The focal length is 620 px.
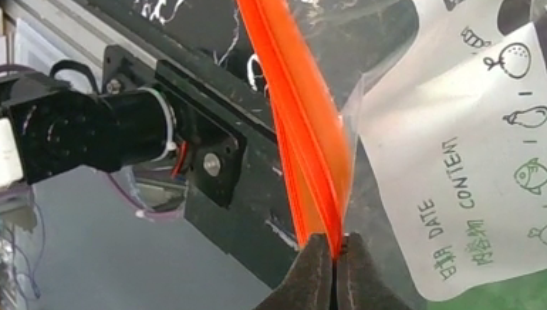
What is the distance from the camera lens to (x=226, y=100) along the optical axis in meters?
0.504

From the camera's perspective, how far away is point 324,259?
0.123 meters

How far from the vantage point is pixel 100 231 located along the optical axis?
71.6 cm

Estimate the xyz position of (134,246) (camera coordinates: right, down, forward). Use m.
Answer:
(-0.144, 0.096, 0.666)

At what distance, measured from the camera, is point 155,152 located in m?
0.535

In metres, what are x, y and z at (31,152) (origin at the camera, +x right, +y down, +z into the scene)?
(-0.168, -0.001, 0.454)

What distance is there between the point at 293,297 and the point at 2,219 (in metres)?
0.850

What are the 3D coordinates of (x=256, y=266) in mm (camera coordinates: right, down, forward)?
(-13, 93, 518)

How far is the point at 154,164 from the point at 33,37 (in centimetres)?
26.3

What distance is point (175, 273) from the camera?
0.618m

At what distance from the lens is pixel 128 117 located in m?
0.508

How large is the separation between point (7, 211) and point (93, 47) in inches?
12.97

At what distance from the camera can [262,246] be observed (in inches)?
20.02

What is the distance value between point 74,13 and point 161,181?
20.2 cm

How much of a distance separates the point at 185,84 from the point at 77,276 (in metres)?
0.365

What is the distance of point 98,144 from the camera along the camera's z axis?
1.592ft

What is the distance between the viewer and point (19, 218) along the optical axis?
85.5 cm

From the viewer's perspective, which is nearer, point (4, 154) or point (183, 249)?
point (4, 154)

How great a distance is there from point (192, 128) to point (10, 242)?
1.679ft
